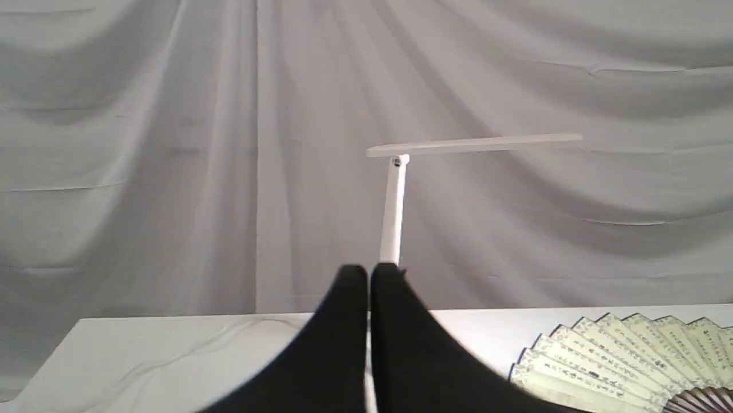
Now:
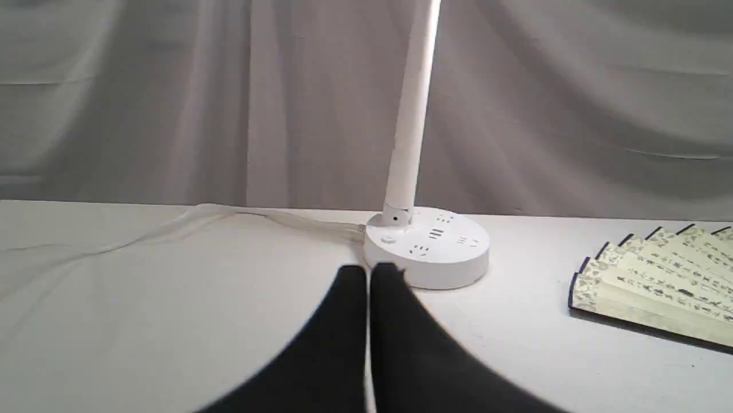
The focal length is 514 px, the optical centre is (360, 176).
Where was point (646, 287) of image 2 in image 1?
[564, 371]
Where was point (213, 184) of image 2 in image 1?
[226, 268]
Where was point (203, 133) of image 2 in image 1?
[218, 224]
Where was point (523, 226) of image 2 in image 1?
[480, 320]
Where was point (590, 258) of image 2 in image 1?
[526, 348]
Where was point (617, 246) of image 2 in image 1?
[548, 337]
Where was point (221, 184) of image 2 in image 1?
[233, 268]
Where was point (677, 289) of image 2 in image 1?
[587, 371]
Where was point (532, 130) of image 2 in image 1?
[503, 206]
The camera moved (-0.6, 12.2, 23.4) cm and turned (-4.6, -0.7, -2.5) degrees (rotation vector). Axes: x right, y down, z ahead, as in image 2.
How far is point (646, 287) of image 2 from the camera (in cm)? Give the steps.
Same point in image 1: (564, 371)
Lens distortion: small
Corrected for the turn = (564, 371) rotated by (4.6, 0.7, 2.5) degrees = (558, 334)
Disparity in x = 558 - 646 = -88 px
Pixels from centre = 558 - 360 = 198 px
Depth = (focal length · move right - pixels from centre · move ahead) / disparity = (514 · (-0.6) - 198 · 23.4) / (-88) = (-308.4 - 4633.2) / (-88) = -4941.6 / (-88) = 56.2 cm
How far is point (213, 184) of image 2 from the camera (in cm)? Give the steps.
Same point in image 1: (226, 268)
Lens distortion: small
Corrected for the turn = (226, 268) rotated by (4.6, 0.7, 2.5) degrees = (231, 220)
Disparity in y = 220 - 184 = 36 px
Pixels from centre = 220 - 176 = 44 px
Depth = (focal length · move down - pixels from centre · move ahead) / disparity = (514 · 12.2 - 44 · 23.4) / 36 = (6270.8 - 1029.6) / 36 = 5241.2 / 36 = 145.6 cm
